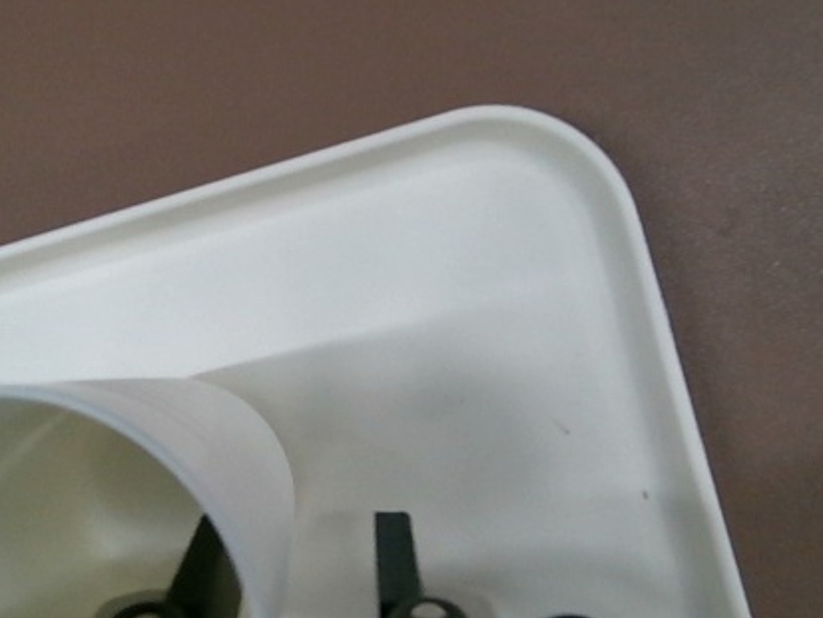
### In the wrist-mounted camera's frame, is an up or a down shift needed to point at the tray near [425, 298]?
Up

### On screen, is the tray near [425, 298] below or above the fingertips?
Above

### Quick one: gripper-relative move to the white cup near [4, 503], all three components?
Left by 6.7 cm / up by 0.8 cm / forward by 0.8 cm

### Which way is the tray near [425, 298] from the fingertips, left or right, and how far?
Right by 2.8 cm

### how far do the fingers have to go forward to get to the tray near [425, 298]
2.8 cm

